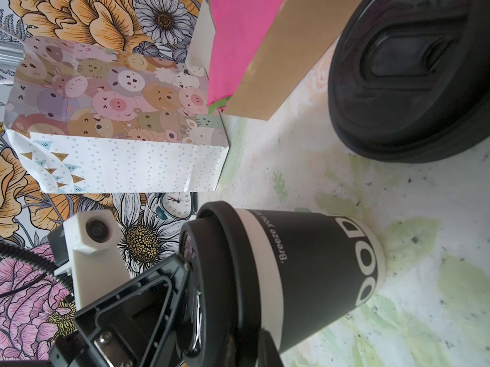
How far does the TCP still need to travel forward to reach the level of the bright pink napkin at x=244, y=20?
Answer: About 21.0cm.
Camera view: the black lid at x=438, y=66 left or right of the gripper?
Answer: Right.
What left-right shift would put the TCP in line with the bright pink napkin?
Answer: Left by 0.4cm.
In the image seen by the wrist camera, must the arm shift upward or downward to aim at the bright pink napkin?
Answer: Up.
If the gripper moves 8cm in the direction it points, is it still short of the black lid at x=438, y=66, or not?
Answer: No.
